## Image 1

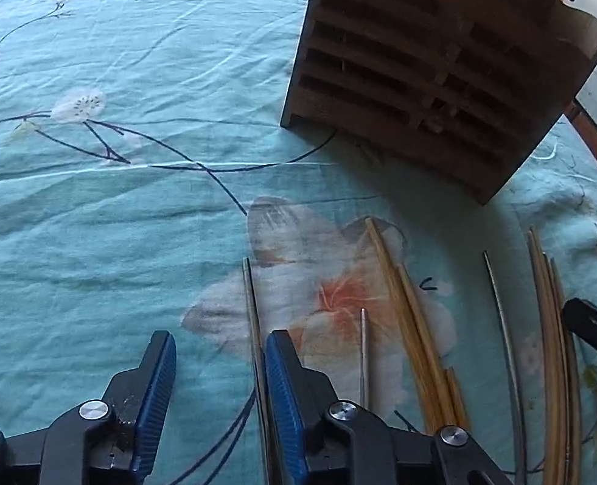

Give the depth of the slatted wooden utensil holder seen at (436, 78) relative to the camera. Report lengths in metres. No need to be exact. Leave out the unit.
0.16
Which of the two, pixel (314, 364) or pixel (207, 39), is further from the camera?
pixel (207, 39)
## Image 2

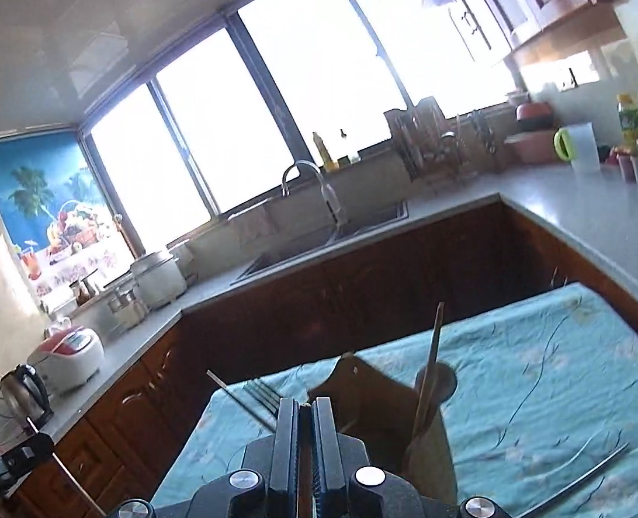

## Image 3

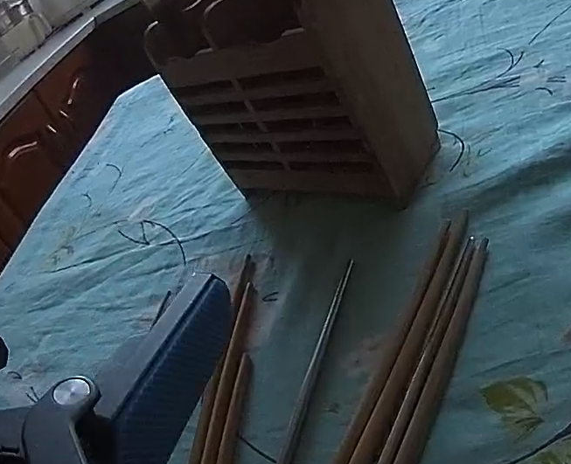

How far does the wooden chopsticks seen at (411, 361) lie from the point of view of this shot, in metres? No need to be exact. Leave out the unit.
0.22
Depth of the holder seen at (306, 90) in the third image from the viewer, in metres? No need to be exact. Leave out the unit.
0.27
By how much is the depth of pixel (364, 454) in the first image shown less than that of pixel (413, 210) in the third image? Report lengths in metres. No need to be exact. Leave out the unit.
0.22
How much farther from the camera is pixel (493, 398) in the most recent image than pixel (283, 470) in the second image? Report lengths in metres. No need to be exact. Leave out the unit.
0.12
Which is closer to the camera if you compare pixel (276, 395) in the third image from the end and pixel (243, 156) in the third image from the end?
pixel (276, 395) in the third image from the end
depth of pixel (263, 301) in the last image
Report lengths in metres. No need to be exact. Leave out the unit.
0.30
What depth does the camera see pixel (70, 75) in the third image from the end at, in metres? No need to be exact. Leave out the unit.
0.18
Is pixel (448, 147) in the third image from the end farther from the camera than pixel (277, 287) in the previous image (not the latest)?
No.
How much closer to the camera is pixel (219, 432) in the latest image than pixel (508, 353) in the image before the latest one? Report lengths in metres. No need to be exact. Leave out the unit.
0.22
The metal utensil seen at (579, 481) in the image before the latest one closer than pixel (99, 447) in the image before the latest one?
Yes.
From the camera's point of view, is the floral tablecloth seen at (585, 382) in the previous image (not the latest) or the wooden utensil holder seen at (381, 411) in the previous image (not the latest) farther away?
floral tablecloth
